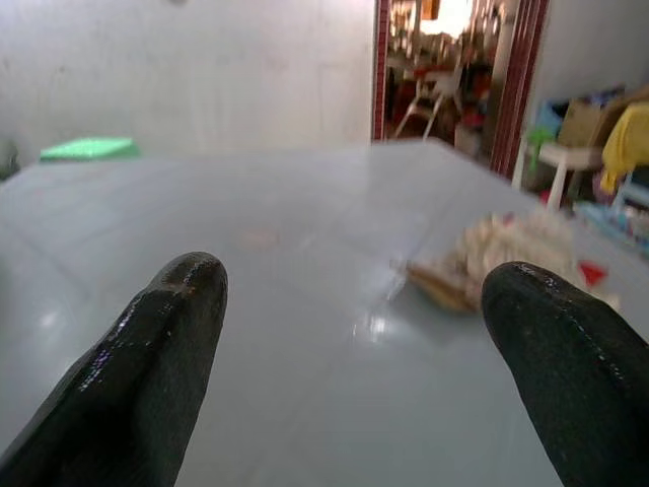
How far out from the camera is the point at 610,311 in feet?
0.245

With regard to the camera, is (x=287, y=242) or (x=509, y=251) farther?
(x=287, y=242)

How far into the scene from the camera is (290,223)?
0.479 meters

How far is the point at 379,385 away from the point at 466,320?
0.309ft

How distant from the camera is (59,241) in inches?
17.55

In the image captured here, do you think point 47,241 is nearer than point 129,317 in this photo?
No

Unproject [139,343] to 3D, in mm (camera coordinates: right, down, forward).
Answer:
(-29, 16, 64)

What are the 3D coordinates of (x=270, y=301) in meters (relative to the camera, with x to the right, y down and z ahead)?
(-0.046, 0.047, 0.333)

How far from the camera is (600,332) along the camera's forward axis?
0.226 ft

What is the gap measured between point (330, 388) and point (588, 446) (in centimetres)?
19.2

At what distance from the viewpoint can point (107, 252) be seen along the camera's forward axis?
420 millimetres

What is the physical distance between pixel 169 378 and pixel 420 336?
0.244 m

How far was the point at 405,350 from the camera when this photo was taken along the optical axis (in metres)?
0.276

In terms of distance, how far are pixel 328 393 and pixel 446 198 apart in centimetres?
37.7

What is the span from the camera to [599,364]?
65mm

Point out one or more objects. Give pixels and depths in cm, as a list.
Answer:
- trash (506, 250): 34.0 cm

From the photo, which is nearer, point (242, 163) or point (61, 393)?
point (61, 393)

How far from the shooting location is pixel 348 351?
0.907ft
